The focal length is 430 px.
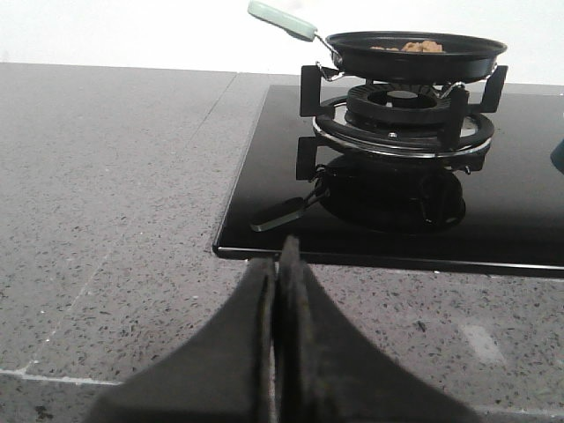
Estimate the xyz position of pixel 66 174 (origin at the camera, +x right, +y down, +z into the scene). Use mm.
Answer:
(-170, -13, 342)

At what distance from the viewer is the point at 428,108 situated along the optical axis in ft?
1.288

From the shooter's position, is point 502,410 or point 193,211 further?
point 193,211

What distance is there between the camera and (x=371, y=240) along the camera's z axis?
263mm

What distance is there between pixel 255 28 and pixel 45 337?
0.579 metres

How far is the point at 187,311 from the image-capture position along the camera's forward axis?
20.8 cm

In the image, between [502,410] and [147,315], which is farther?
[147,315]

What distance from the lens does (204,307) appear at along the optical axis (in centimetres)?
21.2

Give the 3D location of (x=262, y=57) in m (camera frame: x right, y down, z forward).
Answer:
(-0.033, -0.215, 0.694)

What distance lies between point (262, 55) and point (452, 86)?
0.393m

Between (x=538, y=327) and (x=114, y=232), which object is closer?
(x=538, y=327)

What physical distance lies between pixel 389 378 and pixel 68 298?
0.640 feet

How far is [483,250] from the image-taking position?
0.257 metres

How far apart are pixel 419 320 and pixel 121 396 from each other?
7.07 inches

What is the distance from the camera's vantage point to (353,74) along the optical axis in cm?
39.0

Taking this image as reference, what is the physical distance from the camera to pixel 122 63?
2.317 feet

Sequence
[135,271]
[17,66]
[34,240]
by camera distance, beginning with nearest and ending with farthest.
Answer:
[135,271] → [34,240] → [17,66]

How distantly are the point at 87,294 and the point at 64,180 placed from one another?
5.83 inches

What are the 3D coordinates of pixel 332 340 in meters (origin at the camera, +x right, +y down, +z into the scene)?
(0.009, 0.026, 0.077)

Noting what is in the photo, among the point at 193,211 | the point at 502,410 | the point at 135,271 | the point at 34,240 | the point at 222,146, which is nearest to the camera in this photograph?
the point at 502,410

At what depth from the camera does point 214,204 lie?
1.001ft

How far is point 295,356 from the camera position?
0.082m

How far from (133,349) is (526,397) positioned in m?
0.162
